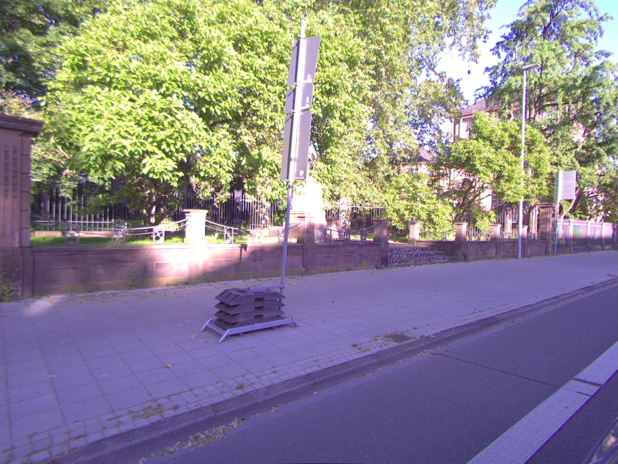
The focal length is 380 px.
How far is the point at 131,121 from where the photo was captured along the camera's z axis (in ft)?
19.5

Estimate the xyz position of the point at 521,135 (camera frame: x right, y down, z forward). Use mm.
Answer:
(9735, -4266, 17231)

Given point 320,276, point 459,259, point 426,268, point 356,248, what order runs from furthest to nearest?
point 459,259 → point 426,268 → point 356,248 → point 320,276

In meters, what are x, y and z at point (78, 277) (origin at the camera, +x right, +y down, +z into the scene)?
(-3.93, 0.75, 6.69)

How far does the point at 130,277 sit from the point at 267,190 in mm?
3058

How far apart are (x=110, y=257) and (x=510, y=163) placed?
1615cm

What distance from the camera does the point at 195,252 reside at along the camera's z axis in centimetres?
793

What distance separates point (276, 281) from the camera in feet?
27.7

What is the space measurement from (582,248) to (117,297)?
27087 mm

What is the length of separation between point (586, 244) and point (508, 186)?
12.6 meters

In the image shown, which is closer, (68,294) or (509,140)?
(68,294)

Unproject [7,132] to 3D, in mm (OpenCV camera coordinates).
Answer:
(-4578, -1464, 5964)

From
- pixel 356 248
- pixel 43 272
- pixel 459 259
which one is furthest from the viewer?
pixel 459 259

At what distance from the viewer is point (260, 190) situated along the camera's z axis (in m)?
8.04

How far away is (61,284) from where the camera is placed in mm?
6557

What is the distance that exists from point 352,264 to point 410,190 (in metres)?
9.23

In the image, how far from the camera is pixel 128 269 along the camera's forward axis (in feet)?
23.6

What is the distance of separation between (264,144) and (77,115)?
3398 mm

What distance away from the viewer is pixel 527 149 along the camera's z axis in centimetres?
1902

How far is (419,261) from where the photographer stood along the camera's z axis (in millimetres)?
13286

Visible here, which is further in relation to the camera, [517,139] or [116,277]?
[517,139]

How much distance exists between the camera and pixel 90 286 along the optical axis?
6822 mm
